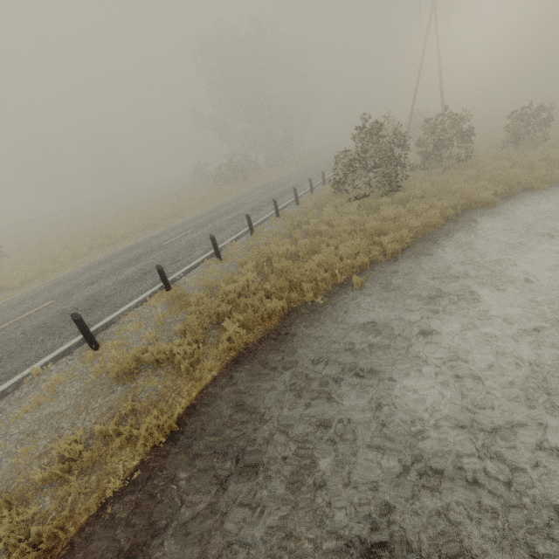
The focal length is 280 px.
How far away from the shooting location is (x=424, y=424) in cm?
402

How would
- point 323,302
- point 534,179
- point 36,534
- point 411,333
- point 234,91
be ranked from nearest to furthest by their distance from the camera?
point 36,534 < point 411,333 < point 323,302 < point 534,179 < point 234,91

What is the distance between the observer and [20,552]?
130 inches

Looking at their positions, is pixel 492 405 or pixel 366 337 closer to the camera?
pixel 492 405

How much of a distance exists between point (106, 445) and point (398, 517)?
4333 mm

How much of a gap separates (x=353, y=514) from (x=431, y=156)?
65.6 ft

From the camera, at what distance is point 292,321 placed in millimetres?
6707

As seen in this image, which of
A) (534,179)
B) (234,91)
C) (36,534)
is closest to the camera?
(36,534)

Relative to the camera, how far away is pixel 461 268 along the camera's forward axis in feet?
24.3

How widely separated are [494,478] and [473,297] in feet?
13.2

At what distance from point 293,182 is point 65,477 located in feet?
74.6

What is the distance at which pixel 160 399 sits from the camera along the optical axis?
17.0ft

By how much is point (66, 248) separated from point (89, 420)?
56.8 ft

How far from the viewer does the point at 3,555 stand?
341cm

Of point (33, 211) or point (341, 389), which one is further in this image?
point (33, 211)

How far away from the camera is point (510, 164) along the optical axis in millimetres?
13516

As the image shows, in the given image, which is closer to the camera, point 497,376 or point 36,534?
point 36,534

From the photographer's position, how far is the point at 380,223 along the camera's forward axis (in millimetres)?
10102

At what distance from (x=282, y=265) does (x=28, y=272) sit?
1580cm

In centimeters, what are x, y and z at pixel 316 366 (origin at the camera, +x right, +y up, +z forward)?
(71, -166, 535)

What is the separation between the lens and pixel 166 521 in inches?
139

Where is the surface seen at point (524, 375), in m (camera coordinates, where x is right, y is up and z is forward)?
(3.86, -1.51, 4.40)
